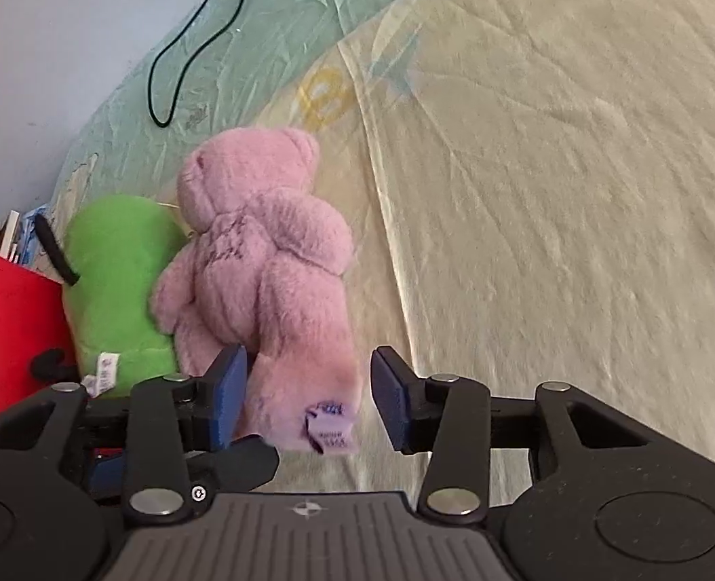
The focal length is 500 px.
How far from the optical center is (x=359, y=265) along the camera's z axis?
0.209 meters

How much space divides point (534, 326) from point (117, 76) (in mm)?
659

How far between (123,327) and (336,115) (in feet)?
0.494

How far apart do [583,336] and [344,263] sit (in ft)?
0.305

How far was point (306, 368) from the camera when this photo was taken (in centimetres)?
16.8

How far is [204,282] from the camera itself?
0.651 feet

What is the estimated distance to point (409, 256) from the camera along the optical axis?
0.194 m

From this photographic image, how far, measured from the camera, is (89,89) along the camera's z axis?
606 mm

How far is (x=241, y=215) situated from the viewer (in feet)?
0.675

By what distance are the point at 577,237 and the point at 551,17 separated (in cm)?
10.2

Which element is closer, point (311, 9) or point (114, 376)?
point (114, 376)

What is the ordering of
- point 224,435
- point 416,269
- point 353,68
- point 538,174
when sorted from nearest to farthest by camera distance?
point 224,435 < point 538,174 < point 416,269 < point 353,68

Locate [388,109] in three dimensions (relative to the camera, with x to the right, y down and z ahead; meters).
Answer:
(0.016, -0.085, 0.229)

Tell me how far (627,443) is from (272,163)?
180mm

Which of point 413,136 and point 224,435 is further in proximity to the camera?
point 413,136

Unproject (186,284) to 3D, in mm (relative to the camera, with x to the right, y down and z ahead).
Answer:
(-74, -2, 213)

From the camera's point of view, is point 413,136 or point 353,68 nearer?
point 413,136

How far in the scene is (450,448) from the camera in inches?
2.94

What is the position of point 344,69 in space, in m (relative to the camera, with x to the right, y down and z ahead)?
(-0.006, -0.120, 0.259)

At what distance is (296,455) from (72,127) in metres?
0.697

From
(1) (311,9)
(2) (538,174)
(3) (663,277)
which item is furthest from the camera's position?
(1) (311,9)

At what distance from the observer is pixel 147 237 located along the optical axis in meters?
0.238

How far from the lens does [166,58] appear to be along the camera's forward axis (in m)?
0.500
